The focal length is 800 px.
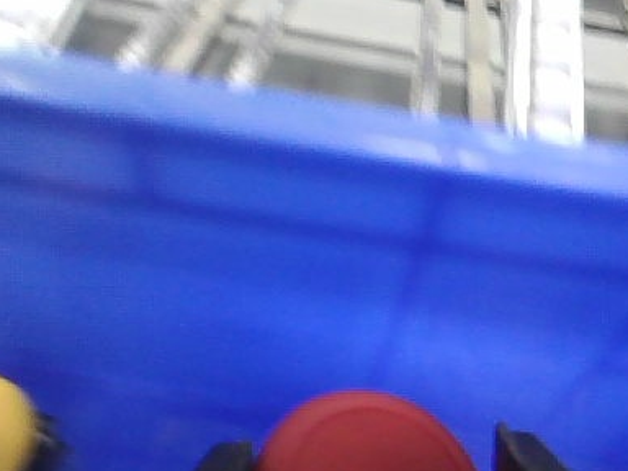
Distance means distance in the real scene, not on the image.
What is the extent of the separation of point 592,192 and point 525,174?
0.01 m

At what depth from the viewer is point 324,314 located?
22.6cm

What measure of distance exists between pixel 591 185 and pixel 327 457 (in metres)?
0.09

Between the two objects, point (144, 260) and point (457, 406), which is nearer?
point (144, 260)

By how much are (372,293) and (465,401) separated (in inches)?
2.57

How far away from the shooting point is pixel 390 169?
174 millimetres

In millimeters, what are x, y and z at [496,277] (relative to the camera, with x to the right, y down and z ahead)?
(46, 10, 199)

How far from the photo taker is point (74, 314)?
252 mm

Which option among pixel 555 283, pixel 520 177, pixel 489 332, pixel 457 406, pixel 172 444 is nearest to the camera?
pixel 520 177

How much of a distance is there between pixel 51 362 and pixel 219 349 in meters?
0.07

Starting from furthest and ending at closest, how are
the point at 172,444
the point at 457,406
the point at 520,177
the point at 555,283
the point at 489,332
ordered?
the point at 172,444, the point at 457,406, the point at 489,332, the point at 555,283, the point at 520,177

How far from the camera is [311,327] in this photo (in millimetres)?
233

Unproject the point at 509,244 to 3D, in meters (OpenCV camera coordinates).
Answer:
(0.046, 0.002, 0.187)

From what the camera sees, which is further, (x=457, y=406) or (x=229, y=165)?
(x=457, y=406)

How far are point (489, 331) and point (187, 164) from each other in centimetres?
9.5

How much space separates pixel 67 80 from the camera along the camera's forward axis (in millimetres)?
179

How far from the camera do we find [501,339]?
0.726ft

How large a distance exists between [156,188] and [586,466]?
0.19 m

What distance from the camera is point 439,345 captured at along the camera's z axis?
0.751 feet

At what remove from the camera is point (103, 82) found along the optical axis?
0.588 feet

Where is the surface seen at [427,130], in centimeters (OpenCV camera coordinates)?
(2.5, -2.3, 17.8)

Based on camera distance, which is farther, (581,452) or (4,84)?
(581,452)

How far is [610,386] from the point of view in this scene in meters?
0.23
